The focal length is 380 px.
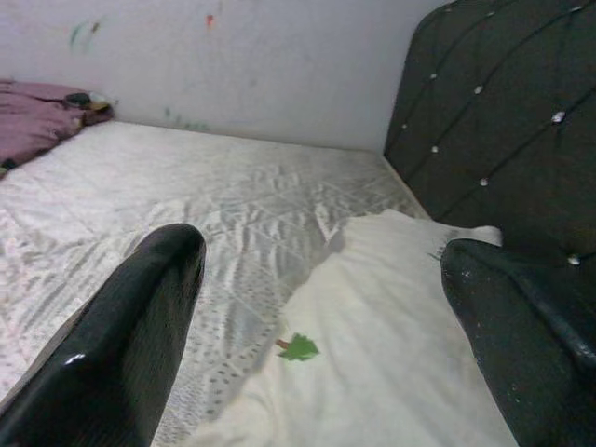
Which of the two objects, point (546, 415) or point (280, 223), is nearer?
point (546, 415)

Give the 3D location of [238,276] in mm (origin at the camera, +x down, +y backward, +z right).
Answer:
(104, -728, -118)

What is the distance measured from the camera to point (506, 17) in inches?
33.32

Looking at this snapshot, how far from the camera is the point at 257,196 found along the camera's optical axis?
1043mm

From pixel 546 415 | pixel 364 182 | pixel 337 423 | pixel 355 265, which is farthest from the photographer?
pixel 364 182

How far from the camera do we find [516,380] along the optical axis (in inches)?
2.85

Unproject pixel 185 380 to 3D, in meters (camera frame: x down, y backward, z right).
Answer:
(0.215, -0.512, -0.156)

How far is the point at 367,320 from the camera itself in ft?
1.40

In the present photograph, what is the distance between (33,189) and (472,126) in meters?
1.06

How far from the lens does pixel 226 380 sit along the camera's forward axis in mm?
523

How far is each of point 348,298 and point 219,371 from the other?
0.725 feet

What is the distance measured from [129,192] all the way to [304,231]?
17.85 inches

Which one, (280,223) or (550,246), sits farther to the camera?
(280,223)

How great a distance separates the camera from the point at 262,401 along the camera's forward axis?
0.38 metres

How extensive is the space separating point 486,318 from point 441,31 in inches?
49.31

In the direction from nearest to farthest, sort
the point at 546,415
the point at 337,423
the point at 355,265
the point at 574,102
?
the point at 546,415 < the point at 337,423 < the point at 355,265 < the point at 574,102

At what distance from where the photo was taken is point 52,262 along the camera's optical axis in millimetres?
682

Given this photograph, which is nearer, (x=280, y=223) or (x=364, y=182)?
(x=280, y=223)

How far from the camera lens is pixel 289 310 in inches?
19.76

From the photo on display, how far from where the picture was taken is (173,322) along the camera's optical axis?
0.08 metres

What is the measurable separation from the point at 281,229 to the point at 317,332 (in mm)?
495

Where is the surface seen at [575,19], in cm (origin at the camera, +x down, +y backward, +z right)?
(-35.6, -66.5, 48.2)

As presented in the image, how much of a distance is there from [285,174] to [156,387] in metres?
1.15
